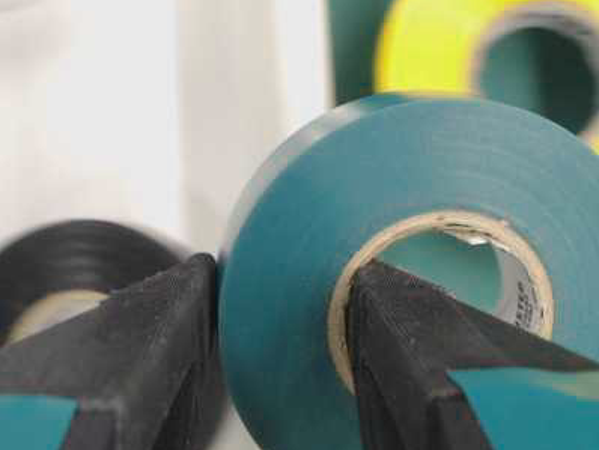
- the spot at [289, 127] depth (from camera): 19.8 cm
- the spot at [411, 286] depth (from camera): 12.3 cm
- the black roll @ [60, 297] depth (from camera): 21.9 cm
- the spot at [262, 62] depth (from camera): 23.1 cm
